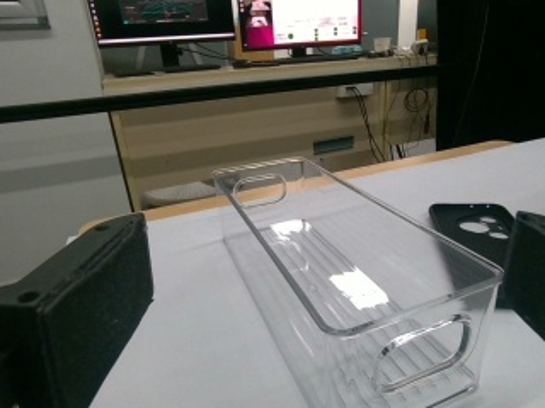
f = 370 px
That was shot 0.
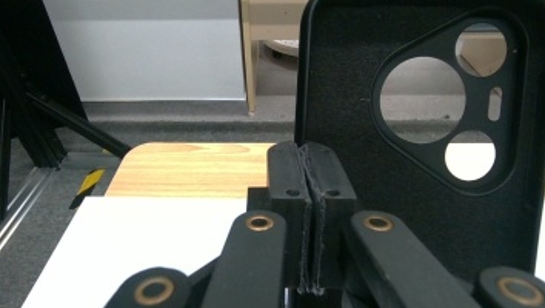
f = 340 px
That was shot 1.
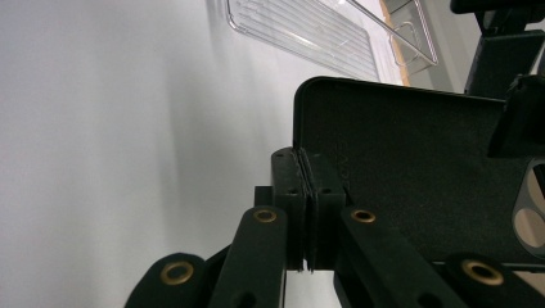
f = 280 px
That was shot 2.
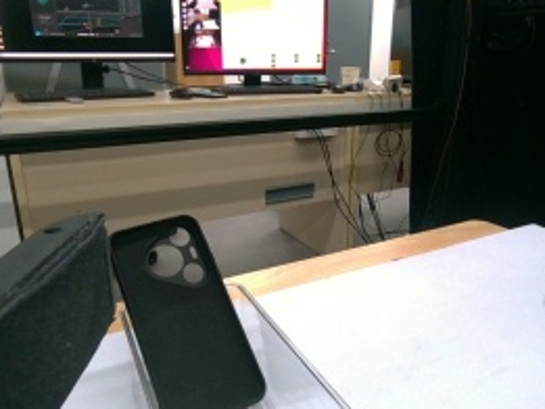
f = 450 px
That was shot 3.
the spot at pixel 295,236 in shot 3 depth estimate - 231.2 cm.
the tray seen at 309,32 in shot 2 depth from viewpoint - 29.9 cm.
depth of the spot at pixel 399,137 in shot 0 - 185.7 cm.
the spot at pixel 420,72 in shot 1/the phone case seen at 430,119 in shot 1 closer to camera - The phone case seen at 430,119 in shot 1.
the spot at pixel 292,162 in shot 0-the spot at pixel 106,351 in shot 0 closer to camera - The spot at pixel 106,351 in shot 0.
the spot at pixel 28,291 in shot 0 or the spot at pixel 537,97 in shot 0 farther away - The spot at pixel 537,97 in shot 0.
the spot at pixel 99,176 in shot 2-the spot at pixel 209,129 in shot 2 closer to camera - The spot at pixel 99,176 in shot 2.
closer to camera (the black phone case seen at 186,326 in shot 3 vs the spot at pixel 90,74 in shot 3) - The black phone case seen at 186,326 in shot 3.
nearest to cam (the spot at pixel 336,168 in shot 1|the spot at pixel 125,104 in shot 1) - The spot at pixel 336,168 in shot 1.
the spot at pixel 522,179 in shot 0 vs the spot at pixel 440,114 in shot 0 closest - The spot at pixel 522,179 in shot 0.
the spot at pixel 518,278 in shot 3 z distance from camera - 54.9 cm.
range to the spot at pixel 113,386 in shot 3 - 37.1 cm.
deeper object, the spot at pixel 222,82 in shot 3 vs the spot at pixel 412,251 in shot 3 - The spot at pixel 222,82 in shot 3.
